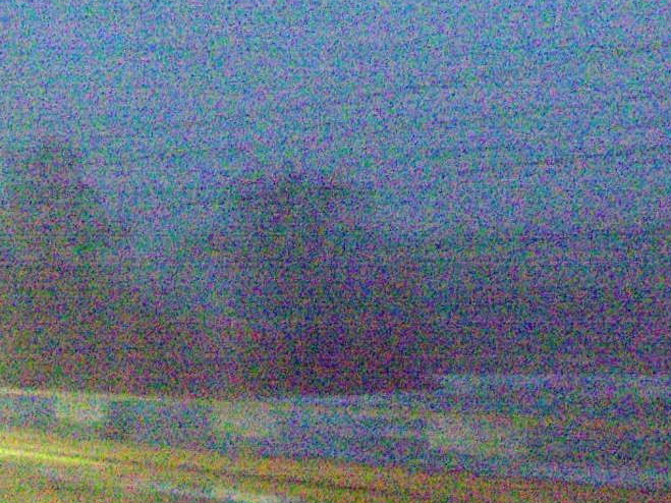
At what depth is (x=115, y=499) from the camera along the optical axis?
26796 millimetres

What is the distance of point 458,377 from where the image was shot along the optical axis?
8.03 m

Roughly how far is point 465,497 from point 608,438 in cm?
1987

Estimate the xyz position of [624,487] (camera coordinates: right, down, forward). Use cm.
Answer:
(628, 501, 2226)

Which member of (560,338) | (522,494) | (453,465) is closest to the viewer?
(560,338)

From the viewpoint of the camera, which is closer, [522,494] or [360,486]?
[522,494]

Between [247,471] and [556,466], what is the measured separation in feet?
26.8

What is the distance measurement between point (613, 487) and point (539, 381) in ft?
54.9

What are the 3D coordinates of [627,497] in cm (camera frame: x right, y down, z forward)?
(614, 504, 2151)

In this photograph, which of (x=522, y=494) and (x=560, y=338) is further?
(x=522, y=494)

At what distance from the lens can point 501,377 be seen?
25.4ft

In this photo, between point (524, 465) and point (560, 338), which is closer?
point (560, 338)

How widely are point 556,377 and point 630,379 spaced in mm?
546

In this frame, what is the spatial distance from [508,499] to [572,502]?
4.53 feet

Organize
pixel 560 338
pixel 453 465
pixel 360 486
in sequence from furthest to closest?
pixel 453 465, pixel 360 486, pixel 560 338

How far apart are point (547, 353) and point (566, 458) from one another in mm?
23215

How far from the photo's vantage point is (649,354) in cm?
711

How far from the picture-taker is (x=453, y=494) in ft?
76.2

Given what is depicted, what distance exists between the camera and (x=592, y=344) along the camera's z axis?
738 centimetres

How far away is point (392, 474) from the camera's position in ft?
81.9

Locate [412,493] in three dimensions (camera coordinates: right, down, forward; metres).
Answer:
(1.81, 5.54, 23.79)

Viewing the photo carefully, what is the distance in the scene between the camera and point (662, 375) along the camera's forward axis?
7.02m

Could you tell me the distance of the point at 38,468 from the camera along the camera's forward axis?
1042 centimetres
